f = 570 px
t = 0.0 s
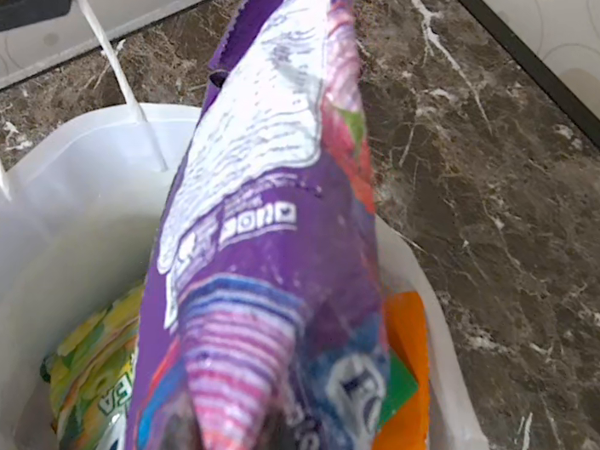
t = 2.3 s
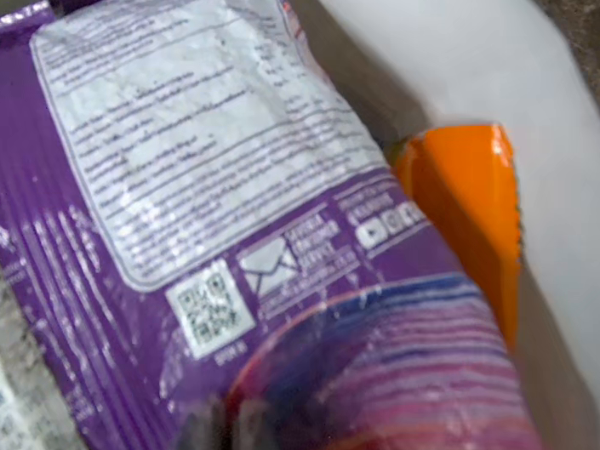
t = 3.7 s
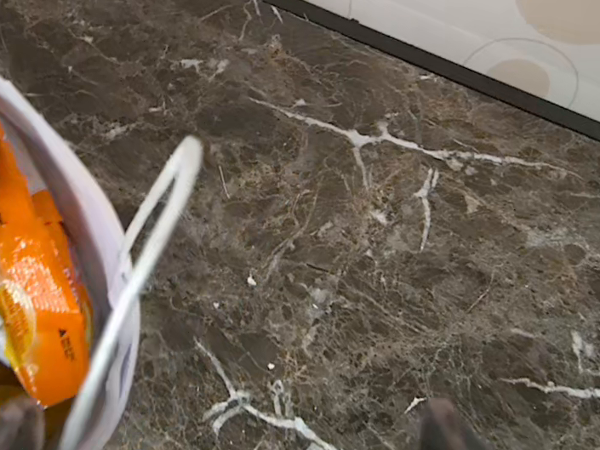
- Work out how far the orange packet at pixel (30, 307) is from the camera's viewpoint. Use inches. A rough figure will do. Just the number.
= 8
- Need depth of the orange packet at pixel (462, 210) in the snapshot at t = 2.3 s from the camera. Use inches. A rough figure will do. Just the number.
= 5
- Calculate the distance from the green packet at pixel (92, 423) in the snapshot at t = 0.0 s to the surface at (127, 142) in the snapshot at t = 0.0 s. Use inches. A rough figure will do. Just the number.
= 4
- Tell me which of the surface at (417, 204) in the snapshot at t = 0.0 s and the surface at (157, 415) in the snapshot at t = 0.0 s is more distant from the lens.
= surface at (417, 204) in the snapshot at t = 0.0 s
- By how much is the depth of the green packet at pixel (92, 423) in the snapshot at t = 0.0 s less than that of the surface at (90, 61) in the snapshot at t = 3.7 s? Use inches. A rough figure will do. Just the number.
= 10
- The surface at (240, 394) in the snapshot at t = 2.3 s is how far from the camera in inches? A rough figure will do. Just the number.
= 4
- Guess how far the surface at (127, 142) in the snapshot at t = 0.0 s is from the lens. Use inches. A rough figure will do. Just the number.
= 10
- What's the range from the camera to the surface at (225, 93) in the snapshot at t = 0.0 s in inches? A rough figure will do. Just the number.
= 5
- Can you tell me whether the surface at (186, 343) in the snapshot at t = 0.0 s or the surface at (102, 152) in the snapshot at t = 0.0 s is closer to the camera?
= surface at (186, 343) in the snapshot at t = 0.0 s
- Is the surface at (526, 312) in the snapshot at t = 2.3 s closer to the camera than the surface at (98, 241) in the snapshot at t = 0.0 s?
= yes
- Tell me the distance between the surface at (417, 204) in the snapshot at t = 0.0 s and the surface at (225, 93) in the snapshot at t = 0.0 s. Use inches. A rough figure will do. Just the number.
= 16
